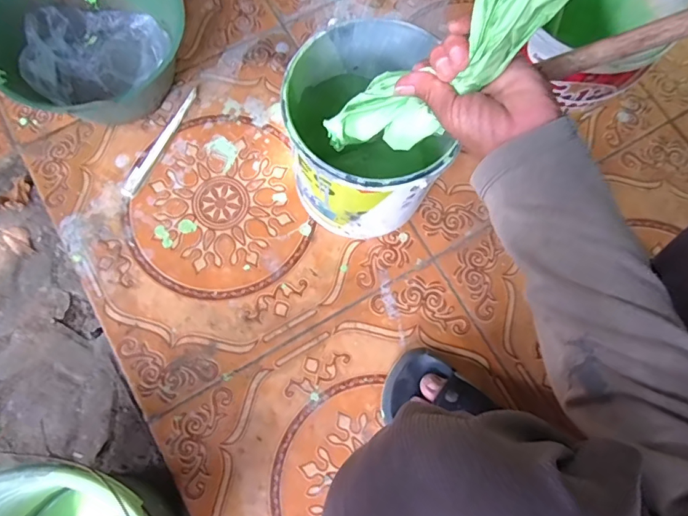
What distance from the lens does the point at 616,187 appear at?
2.054ft

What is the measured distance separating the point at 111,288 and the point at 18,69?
291 mm

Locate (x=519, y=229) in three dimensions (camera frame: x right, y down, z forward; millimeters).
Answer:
(122, -20, 319)

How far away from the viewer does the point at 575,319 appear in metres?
0.287

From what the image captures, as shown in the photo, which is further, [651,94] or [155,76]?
[651,94]

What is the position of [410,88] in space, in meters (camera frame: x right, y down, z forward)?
(0.053, -0.137, 0.369)

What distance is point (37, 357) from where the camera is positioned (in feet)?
1.858

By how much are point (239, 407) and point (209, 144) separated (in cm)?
34.4

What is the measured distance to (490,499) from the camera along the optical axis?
12.8 centimetres

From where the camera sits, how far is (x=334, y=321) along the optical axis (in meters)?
0.563

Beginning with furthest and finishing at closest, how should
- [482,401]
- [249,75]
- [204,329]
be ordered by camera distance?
[249,75], [204,329], [482,401]

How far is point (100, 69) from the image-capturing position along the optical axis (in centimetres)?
62.9

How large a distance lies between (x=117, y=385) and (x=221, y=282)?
18.3 centimetres

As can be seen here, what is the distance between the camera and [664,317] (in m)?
0.271

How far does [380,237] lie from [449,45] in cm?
28.3

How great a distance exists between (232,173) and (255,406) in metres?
0.301

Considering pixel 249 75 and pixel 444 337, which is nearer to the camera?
pixel 444 337

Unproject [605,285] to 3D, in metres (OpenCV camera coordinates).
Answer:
(0.160, 0.017, 0.282)

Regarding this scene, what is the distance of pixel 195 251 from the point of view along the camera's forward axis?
57.6 cm

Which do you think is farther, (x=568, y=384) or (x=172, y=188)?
(x=172, y=188)

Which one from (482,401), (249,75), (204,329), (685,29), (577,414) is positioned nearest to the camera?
(577,414)

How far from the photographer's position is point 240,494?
51.4 centimetres

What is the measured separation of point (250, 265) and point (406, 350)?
0.223 m
